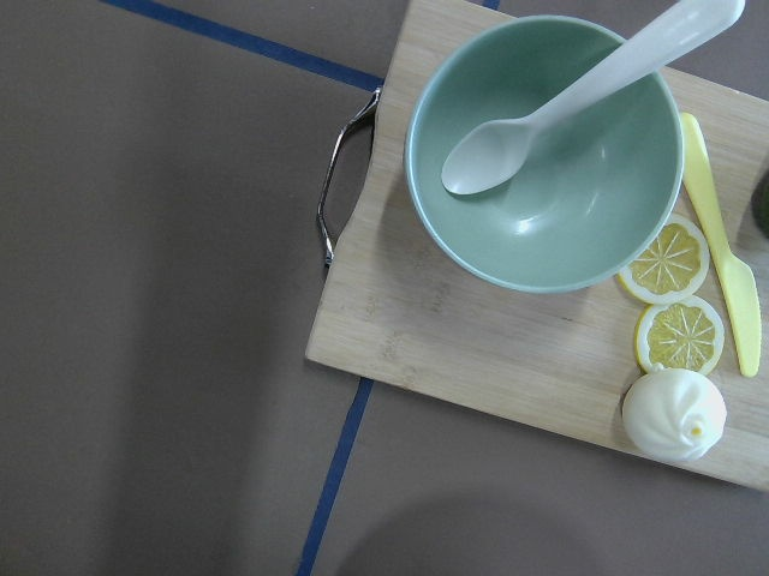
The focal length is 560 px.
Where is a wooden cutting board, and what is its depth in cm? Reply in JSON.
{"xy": [406, 321], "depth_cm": 35.0}
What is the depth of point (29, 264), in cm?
34.9
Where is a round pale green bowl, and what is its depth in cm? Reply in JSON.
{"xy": [594, 195], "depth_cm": 31.5}
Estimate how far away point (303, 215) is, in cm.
35.2
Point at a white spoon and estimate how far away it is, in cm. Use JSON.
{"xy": [489, 155], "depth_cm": 31.0}
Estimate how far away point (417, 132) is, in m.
0.280
